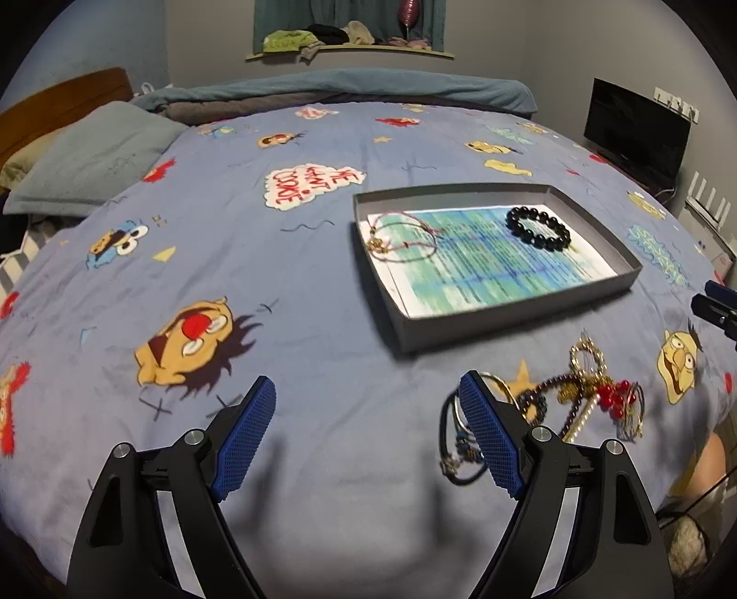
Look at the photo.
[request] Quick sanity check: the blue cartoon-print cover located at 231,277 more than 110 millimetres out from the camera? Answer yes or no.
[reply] Yes.
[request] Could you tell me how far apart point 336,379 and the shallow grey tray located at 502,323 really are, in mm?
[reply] Approximately 124 millimetres.
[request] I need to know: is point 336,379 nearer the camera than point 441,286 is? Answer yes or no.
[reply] Yes.
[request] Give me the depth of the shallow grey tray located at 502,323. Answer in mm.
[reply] Approximately 191 millimetres.
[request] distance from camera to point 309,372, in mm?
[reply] Approximately 178 millimetres.
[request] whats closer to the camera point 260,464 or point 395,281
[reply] Point 260,464.
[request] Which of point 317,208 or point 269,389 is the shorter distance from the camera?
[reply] Point 269,389.
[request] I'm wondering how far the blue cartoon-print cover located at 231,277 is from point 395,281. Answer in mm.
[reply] Approximately 154 millimetres.
